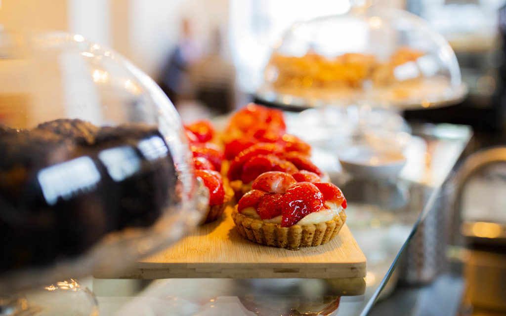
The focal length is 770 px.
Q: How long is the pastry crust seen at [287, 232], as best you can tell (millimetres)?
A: 77 millimetres.
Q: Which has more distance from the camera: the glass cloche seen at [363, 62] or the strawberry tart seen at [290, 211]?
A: The glass cloche.
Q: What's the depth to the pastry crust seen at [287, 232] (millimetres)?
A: 582 millimetres.
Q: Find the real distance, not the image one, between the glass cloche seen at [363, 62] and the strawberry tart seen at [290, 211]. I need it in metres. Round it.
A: 0.55 metres.
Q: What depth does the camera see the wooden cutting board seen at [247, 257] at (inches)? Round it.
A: 23 inches.
